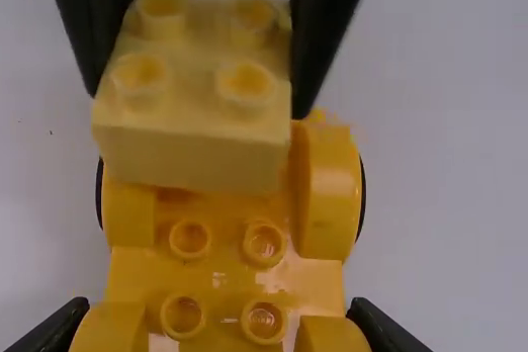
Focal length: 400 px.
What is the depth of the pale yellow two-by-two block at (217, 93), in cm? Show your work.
Actual span ~ 3.2 cm
Edge pixels: (101, 82), (290, 100)
Apparent span = sqrt((290 - 101)**2 + (100 - 82)**2) = 190 px
Distance from the camera = focal length * actual span / apparent span = 400 * 3.2 / 190 = 6.7 cm
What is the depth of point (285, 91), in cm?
6.7
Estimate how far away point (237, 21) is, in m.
0.073
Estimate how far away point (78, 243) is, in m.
0.107
